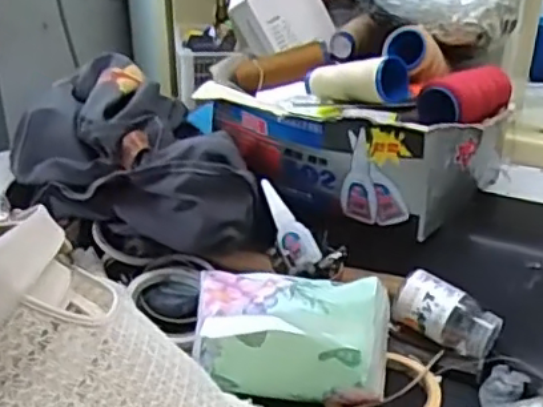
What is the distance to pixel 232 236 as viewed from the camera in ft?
2.24

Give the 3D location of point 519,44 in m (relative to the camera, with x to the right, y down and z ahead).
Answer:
(0.303, -0.194, 0.902)

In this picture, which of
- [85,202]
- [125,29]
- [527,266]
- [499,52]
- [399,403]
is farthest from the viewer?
[125,29]

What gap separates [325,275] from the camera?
631mm

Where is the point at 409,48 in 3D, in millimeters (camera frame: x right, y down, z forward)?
(141, -159, 758)

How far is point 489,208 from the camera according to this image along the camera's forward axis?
29.61 inches

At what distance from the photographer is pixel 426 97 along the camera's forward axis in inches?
26.19

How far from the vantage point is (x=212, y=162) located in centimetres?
66.7

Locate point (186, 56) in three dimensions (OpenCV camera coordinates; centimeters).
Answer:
(-22.2, -38.6, 195.5)

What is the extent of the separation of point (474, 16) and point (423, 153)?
19.7cm

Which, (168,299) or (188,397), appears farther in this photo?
(168,299)

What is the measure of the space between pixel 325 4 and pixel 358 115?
0.797 feet

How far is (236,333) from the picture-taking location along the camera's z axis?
553mm

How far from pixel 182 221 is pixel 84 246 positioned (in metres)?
0.12

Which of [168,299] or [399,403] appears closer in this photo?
[399,403]

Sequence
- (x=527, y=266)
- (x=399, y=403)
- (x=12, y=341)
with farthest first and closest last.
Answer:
(x=527, y=266), (x=399, y=403), (x=12, y=341)

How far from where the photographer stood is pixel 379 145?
0.66 metres

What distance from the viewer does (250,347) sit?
0.55 meters

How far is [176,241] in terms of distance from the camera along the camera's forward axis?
0.71m

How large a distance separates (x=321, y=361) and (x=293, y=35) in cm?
41.0

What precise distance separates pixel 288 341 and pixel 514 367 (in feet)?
0.67

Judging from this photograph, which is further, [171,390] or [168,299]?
[168,299]

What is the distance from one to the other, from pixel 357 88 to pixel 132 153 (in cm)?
21.3
